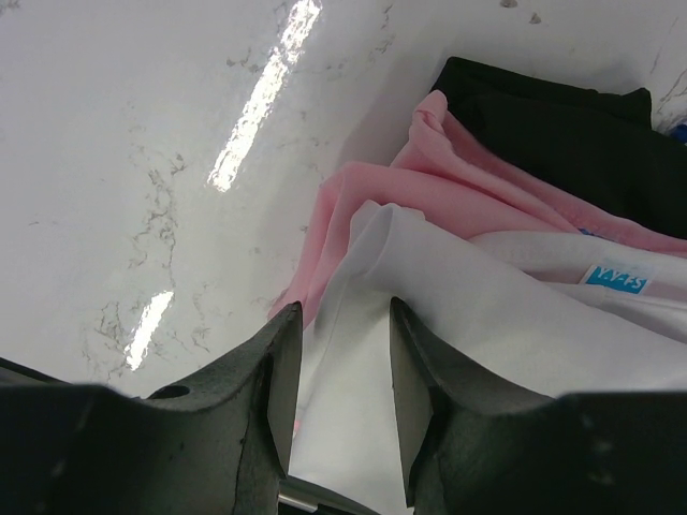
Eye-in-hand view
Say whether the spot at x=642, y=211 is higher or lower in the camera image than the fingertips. higher
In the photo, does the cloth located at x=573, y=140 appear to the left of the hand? no
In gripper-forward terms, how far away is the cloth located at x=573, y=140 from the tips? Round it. 6 cm
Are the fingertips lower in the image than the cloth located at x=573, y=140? yes
